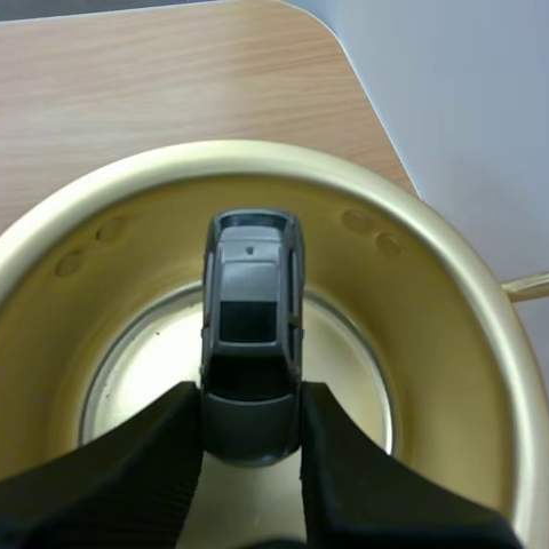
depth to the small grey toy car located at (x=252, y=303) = 106 mm.
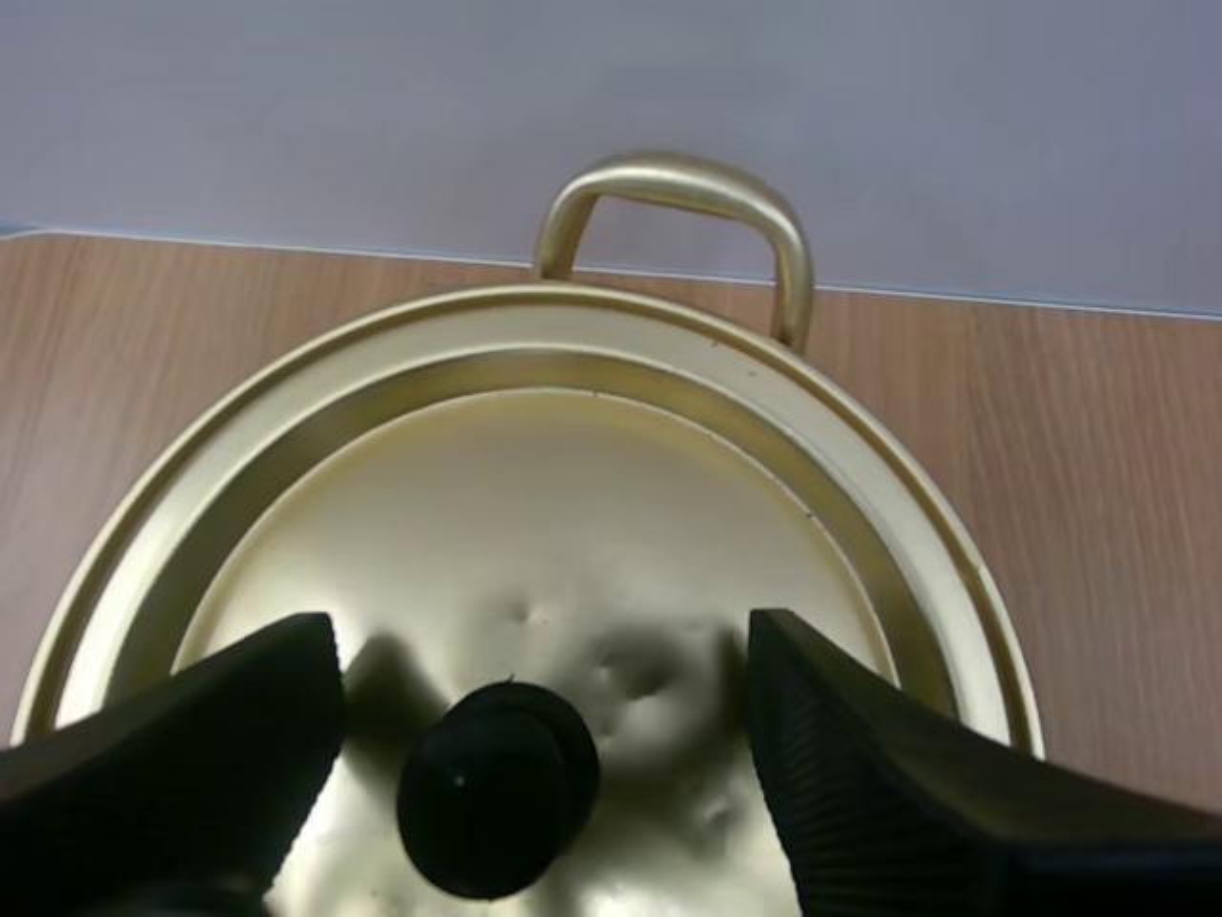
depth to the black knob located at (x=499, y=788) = 98 mm.
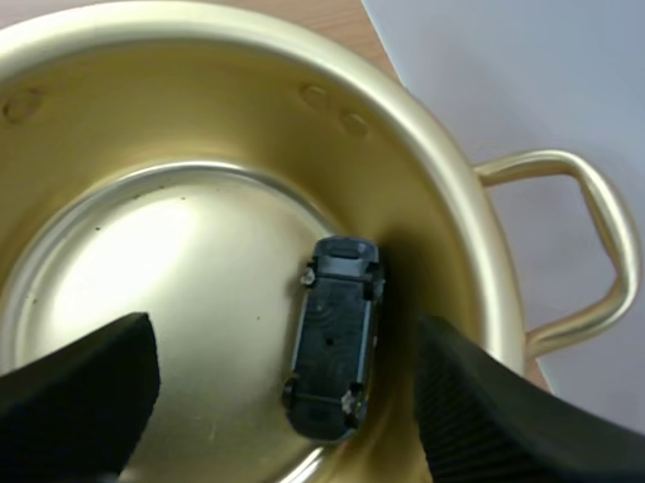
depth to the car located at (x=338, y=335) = 162 mm.
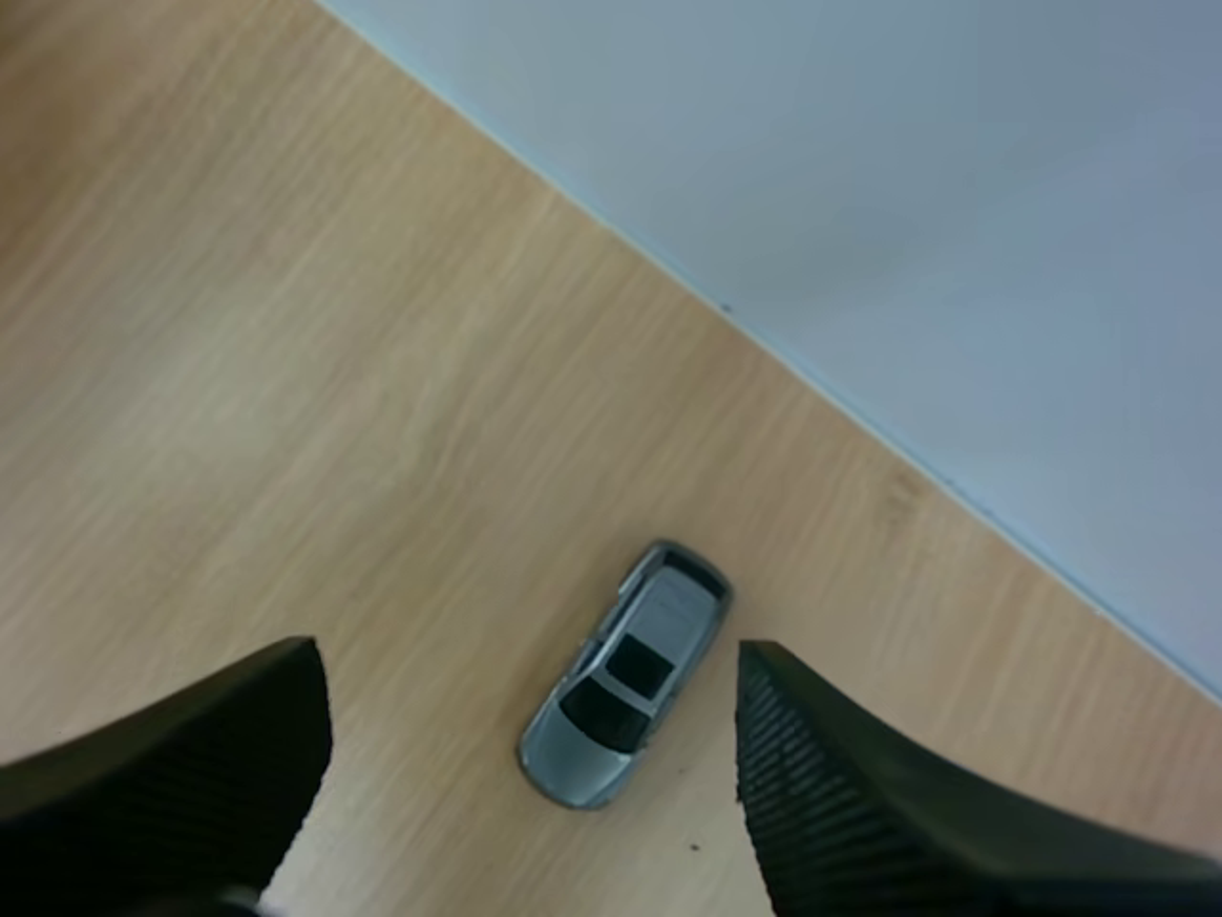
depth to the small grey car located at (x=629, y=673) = 168 mm.
